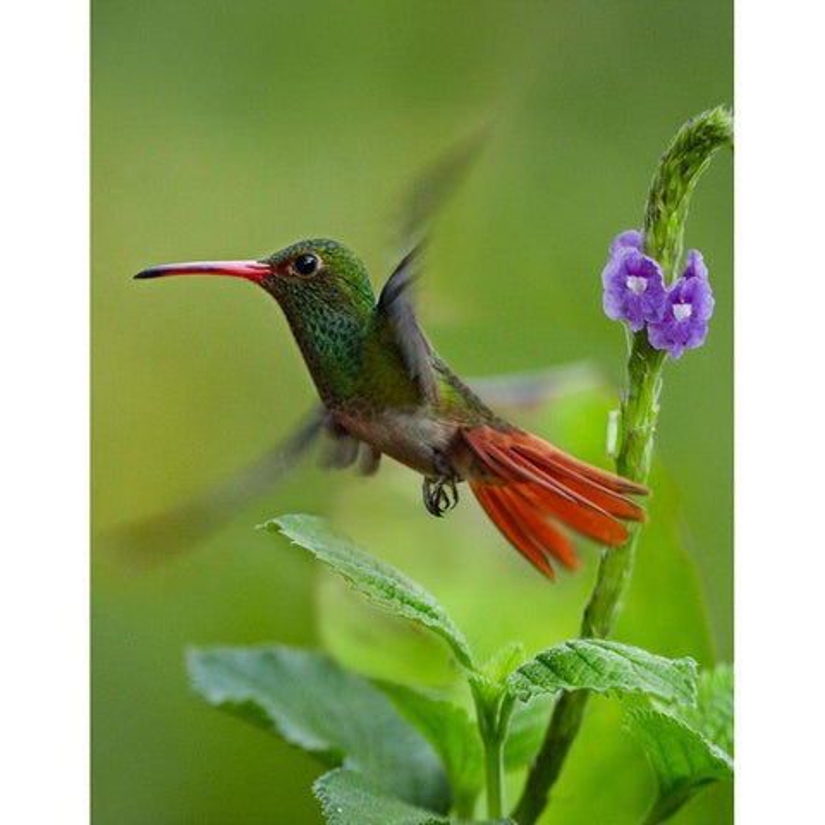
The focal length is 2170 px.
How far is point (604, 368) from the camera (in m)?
0.408
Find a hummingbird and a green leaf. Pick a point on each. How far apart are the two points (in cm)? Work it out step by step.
Hummingbird: at (425, 404), depth ≈ 37.7 cm
Green leaf: at (322, 715), depth ≈ 39.8 cm
Offset across the image ≈ 6.0 cm
Depth offset = 39.8 − 37.7 = 2.1 cm
Straight-line distance = √(offset across the image² + depth offset²) = √(6.0² + 2.1²) = 6.4 cm
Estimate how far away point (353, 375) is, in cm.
37.8
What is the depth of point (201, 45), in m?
0.415
